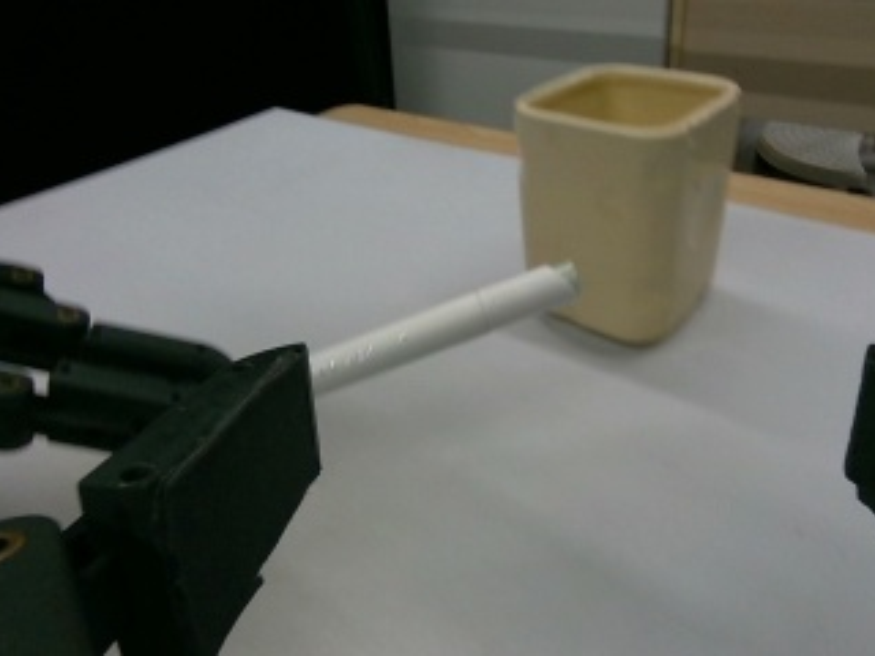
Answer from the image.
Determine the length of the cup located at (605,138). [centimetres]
13.4 cm
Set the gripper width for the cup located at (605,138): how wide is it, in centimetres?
9.5 cm
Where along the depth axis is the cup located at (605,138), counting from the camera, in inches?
9.1 in
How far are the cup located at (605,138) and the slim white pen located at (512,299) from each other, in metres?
0.093 m
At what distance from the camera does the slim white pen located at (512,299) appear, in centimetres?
17.5 cm
